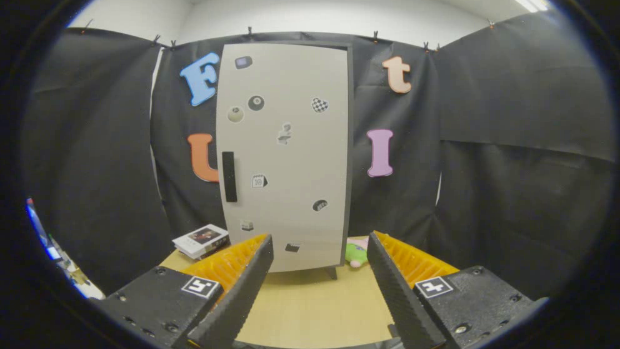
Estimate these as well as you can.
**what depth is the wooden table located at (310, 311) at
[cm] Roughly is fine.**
Around 55 centimetres.

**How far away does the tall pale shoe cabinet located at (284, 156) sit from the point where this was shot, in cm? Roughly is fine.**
51 centimetres or so.

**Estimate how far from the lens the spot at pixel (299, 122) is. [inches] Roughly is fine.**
20 inches.

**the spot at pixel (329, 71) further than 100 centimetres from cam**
no

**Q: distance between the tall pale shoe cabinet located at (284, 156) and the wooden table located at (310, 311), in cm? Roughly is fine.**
Roughly 59 centimetres in a straight line.

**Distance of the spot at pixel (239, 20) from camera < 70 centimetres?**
no

